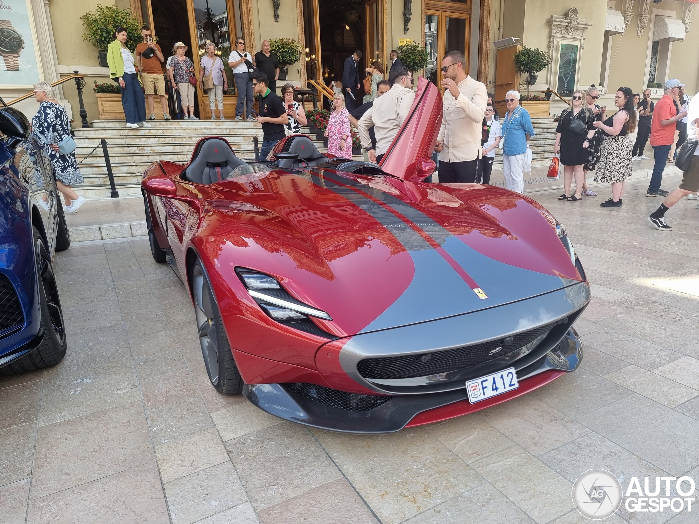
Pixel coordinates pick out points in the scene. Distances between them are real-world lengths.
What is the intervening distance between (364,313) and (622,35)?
23418mm

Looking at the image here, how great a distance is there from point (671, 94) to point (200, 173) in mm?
8143

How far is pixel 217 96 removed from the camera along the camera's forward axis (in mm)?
11336

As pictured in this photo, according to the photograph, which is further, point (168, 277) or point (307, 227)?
point (168, 277)

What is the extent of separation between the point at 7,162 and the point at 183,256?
1236 millimetres

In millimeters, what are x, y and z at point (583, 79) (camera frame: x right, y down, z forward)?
(8547, -6675, 17547)

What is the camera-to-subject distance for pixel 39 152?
4.22 m

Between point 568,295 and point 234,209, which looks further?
point 234,209

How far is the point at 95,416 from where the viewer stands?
88.9 inches

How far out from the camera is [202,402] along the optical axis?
91.7 inches

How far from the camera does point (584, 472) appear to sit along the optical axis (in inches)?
69.2

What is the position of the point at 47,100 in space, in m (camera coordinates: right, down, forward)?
(-3.91, -2.09, 6.24)

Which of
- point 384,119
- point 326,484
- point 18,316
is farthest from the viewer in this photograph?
point 384,119

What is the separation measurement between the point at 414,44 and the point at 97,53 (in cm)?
857

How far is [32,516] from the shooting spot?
167cm

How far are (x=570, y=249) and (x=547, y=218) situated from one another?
0.25m

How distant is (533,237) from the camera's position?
2311 mm

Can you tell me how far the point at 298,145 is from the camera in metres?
3.75

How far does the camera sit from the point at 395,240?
2.17 metres

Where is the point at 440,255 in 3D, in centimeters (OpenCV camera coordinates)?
(39, -3, 206)

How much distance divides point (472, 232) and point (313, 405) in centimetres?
109

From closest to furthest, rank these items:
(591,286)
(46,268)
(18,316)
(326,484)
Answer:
(326,484) < (18,316) < (46,268) < (591,286)

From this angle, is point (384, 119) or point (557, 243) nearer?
point (557, 243)
